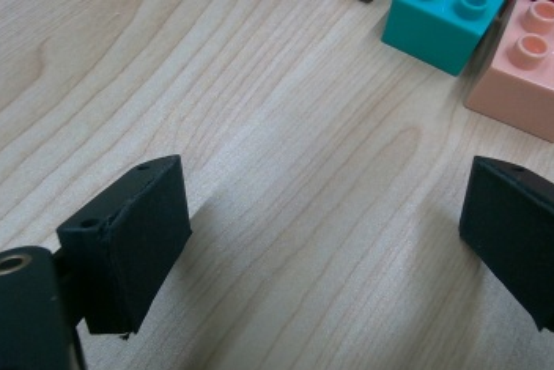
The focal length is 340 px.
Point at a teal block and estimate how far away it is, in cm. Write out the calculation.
Position in the image: (443, 27)
Endpoints: (381, 37), (480, 37)
Size in pixels = 480 - 381 = 99 px
Real size ≈ 3.4 cm
Distance from the camera = focal length · real size / size in pixels = 340 · 3.4 / 99 = 11.7 cm
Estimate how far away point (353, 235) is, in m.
0.101
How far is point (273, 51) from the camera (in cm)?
12.8
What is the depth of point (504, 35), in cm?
10.6
